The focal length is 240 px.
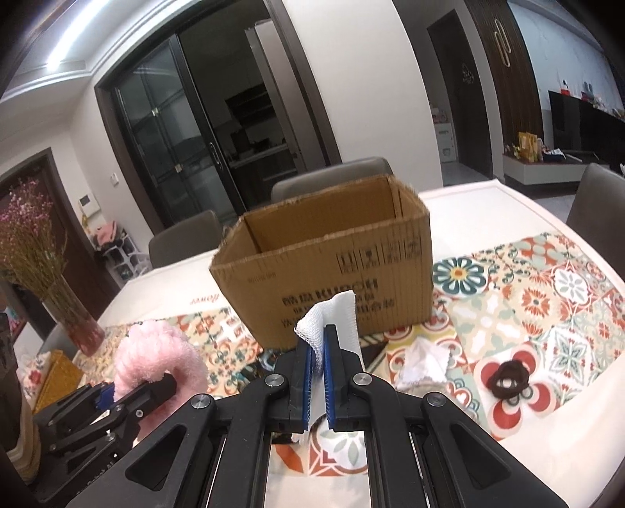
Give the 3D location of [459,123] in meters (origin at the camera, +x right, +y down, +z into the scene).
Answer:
(1.946, -1.973, 2.393)

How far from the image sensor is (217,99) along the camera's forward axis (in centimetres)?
268.2

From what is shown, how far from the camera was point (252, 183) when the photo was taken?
3353mm

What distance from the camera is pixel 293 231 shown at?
367mm

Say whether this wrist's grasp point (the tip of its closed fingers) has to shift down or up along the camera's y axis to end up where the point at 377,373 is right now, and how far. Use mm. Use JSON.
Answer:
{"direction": "down", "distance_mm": 82}

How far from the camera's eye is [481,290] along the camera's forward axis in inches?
11.13

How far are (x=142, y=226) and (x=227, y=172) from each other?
92.7 cm

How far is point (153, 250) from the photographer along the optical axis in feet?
2.564

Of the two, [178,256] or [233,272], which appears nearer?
[233,272]

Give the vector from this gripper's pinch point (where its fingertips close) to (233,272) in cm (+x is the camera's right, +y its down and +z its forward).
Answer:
(-8.6, -3.3, 10.9)

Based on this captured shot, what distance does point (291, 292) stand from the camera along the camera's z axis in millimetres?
250

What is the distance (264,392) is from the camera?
0.070 metres

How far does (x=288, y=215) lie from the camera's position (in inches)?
13.91

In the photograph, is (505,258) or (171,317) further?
(171,317)

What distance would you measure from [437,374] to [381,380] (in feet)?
0.536

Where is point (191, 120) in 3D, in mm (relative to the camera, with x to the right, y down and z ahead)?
(-841, -1000, 1232)

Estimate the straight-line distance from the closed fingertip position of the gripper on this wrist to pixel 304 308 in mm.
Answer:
137

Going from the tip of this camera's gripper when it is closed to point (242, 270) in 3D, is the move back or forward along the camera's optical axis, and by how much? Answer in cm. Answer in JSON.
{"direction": "forward", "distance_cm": 10.6}

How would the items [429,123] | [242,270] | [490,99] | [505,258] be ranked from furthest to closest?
[490,99] → [429,123] → [505,258] → [242,270]

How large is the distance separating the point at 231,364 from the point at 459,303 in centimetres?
33.9

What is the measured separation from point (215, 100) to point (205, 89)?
279 millimetres

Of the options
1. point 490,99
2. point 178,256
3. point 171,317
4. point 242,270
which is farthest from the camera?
point 490,99

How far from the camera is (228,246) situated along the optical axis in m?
0.295

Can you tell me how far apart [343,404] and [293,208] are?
311 mm

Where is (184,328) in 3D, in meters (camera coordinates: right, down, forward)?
(-0.270, 0.121, 0.433)

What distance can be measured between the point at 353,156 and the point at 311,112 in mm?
354

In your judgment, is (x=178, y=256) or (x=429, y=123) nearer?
(x=178, y=256)
